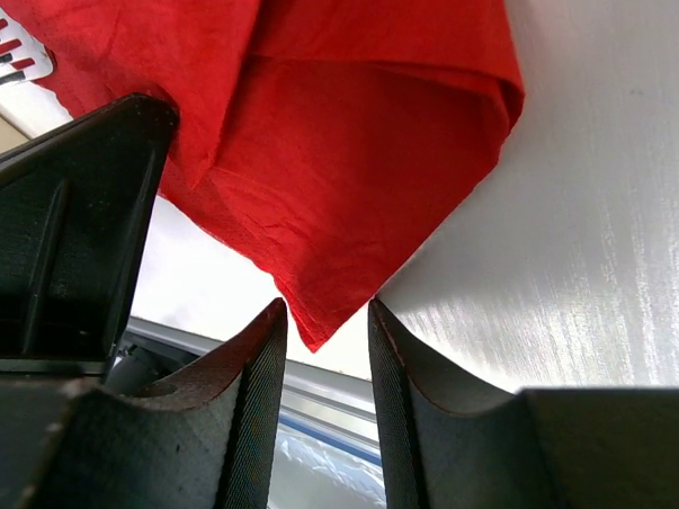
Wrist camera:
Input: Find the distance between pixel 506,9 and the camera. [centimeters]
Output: Around 7.1 centimeters.
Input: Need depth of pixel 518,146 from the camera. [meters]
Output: Around 0.086 meters.
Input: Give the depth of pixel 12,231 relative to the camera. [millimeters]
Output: Around 117 millimeters.
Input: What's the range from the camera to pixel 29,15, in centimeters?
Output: Around 12.8 centimeters.
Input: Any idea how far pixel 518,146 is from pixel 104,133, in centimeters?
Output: Around 10.8 centimeters.
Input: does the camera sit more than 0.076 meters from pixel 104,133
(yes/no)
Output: Yes.
